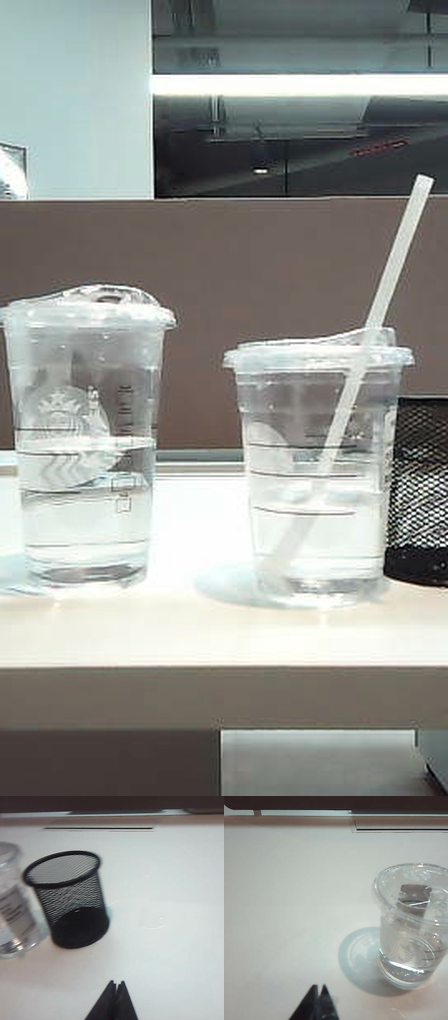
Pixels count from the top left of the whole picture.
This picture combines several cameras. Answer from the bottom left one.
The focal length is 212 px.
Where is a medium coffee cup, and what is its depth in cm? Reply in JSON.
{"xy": [3, 908], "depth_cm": 24.7}
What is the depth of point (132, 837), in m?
0.595
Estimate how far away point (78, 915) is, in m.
0.264
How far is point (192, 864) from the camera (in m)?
0.443
